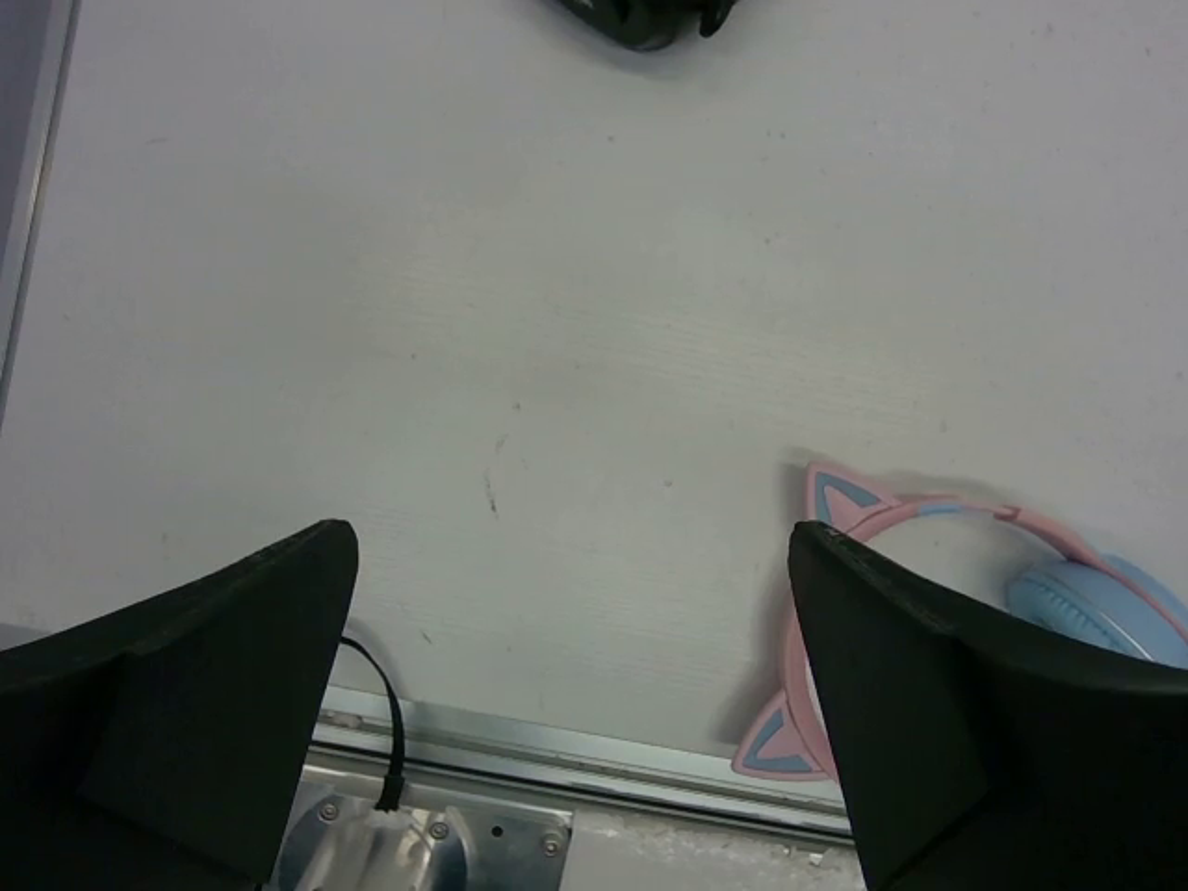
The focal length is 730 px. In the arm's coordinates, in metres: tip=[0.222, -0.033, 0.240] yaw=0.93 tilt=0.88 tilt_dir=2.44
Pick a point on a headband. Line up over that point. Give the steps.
Headband: pixel (888, 520)
Going straight down, the gripper lands at: (559, 481)
Gap right in the picture ~ 0.172 m
Gap up in the picture ~ -0.021 m
Picture right, in the arm's axes = (cos(yaw), sin(yaw)) = (cos(0.93), sin(0.93)) = (0.598, 0.802)
Picture up, in the arm's axes = (-sin(yaw), cos(yaw)) = (-0.802, 0.598)
Move = gap right * picture right + gap up * picture up = 0.172 * (0.598, 0.802) + (-0.021) * (-0.802, 0.598) = (0.120, 0.125) m
Target = tip + move = (0.222, -0.033) + (0.120, 0.125) = (0.342, 0.092) m
Length of the move = sqrt(0.120**2 + 0.125**2) = 0.173 m
Lined up before moving (within 0.02 m)? 0.173 >= 0.02, so no
